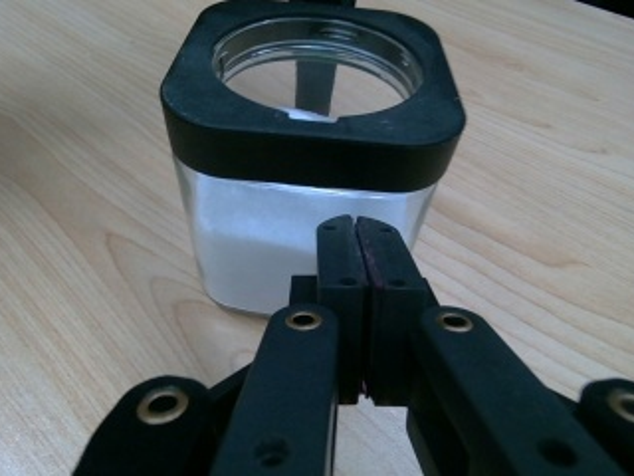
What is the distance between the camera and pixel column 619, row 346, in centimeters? 15.8 cm
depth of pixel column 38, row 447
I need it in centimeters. 12.1 cm
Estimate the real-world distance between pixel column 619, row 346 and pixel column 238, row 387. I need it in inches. 6.1 in
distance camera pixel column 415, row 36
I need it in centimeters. 12.8 cm
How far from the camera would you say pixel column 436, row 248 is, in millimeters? 183 mm
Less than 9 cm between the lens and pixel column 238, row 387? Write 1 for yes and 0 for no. 1
